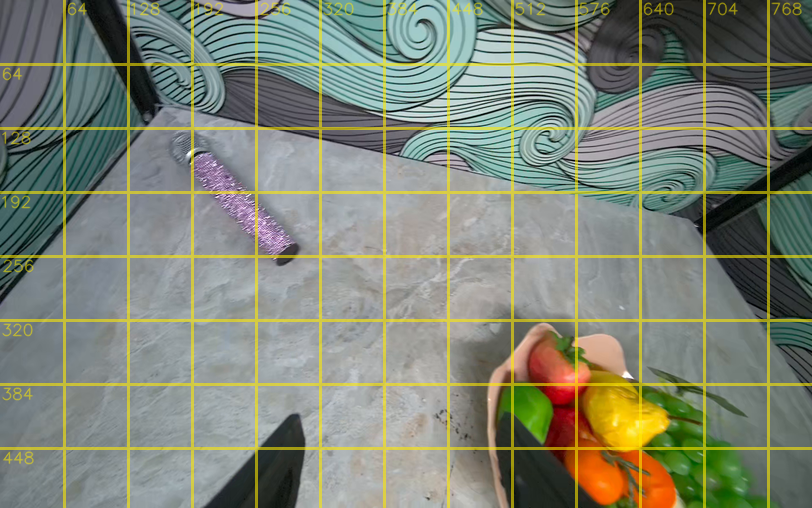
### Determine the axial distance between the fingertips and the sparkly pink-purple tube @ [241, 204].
30.1 centimeters.

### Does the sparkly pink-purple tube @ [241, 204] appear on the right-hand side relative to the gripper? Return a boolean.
False

